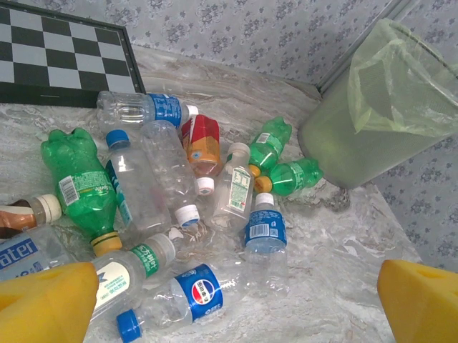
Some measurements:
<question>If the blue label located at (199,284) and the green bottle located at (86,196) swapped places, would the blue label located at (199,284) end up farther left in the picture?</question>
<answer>yes</answer>
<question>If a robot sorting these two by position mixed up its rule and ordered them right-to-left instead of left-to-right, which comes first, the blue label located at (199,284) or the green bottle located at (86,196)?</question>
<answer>the blue label</answer>
